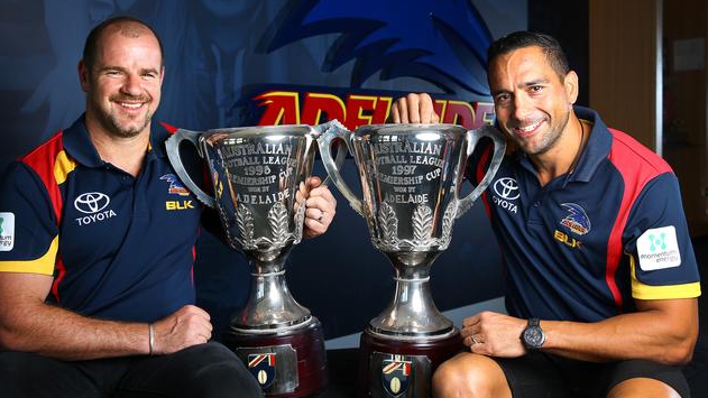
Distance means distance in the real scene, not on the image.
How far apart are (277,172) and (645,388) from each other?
0.90 metres

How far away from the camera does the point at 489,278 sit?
4.30 metres

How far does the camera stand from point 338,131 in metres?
1.77

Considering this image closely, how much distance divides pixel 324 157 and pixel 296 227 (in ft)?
0.64

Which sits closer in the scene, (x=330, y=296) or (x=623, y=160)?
(x=623, y=160)

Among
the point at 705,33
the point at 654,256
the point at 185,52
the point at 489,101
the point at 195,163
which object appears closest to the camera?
the point at 654,256

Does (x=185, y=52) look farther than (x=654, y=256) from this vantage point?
Yes

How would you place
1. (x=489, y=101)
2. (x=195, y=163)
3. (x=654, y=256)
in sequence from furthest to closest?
(x=489, y=101), (x=195, y=163), (x=654, y=256)

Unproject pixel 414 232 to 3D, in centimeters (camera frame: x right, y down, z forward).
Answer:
(14, 8, 174)

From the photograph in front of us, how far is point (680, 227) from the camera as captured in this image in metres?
1.65

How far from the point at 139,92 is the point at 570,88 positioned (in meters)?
1.01

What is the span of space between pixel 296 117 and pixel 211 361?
5.46 feet

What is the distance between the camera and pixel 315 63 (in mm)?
3200

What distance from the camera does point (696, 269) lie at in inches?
65.0

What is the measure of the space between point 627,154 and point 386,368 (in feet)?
2.37

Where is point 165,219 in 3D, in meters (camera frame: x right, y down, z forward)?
(-0.46, 0.05, 1.85)

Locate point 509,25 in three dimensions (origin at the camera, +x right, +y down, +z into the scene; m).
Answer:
(0.88, -0.98, 4.33)

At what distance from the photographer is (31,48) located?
231cm

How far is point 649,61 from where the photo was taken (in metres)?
5.10

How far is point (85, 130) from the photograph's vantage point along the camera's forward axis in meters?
1.85

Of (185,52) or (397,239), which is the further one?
(185,52)

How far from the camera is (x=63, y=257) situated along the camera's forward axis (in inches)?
69.7

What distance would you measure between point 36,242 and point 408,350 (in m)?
0.86
